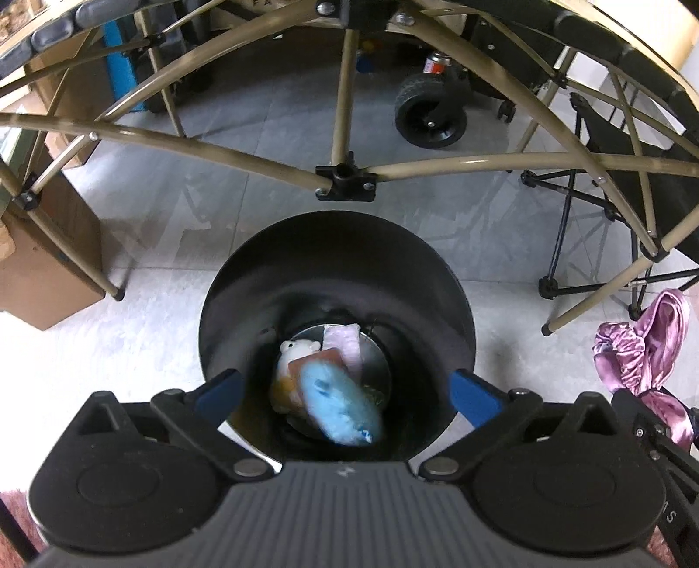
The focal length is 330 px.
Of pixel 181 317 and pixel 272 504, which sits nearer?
pixel 272 504

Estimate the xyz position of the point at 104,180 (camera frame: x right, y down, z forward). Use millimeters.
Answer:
(-630, -289, 635)

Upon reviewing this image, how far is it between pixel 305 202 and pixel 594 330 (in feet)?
2.243

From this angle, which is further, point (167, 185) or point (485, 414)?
point (167, 185)

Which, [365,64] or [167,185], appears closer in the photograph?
[167,185]

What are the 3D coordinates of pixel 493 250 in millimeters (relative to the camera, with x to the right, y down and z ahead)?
(299, -85, 619)

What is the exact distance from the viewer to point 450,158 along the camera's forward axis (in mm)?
232

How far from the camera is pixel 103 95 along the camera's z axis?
24.48 inches

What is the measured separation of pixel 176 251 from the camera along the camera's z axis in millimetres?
566

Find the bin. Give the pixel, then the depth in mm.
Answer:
[244,280], 284 mm

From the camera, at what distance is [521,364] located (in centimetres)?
52.6

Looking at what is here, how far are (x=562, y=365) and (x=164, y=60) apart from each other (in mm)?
1051

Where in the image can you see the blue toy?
[338,404]

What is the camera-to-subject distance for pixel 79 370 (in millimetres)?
453

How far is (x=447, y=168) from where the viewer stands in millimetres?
234

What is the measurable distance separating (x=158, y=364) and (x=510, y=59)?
0.993 m

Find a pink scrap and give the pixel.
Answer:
(344, 343)

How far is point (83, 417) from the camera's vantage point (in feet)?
0.214

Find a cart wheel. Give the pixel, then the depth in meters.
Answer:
(430,114), 0.624 meters

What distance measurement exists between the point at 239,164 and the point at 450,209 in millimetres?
527

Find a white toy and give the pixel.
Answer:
[296,352]

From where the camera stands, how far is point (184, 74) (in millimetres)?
160
